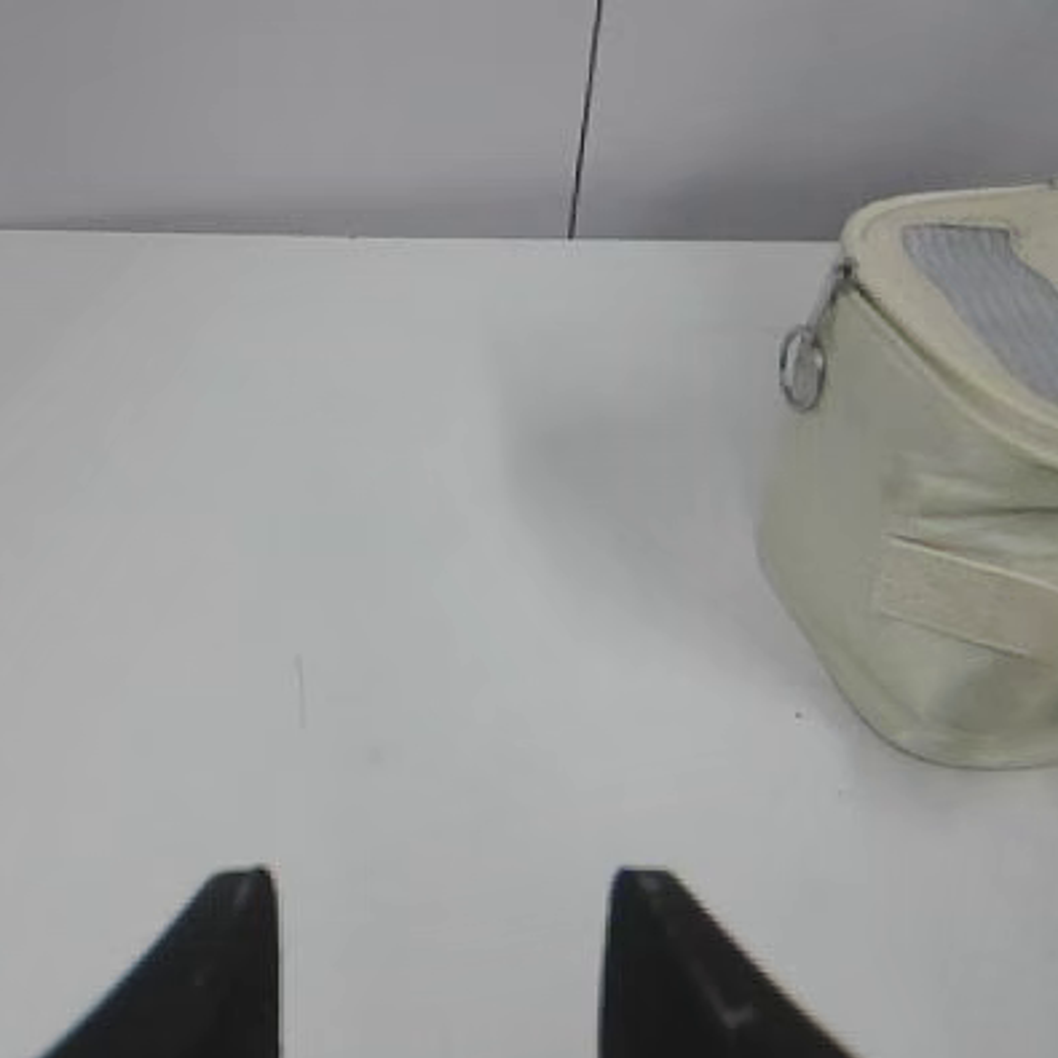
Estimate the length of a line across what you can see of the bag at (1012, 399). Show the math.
Physical span ≈ 20.1 cm
Opposite edges: (1012, 188), (1012, 767)
Span in the image = 767 − 188 = 579 px
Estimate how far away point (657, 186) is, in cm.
78.0
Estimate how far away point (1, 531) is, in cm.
55.4
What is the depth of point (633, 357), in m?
0.65
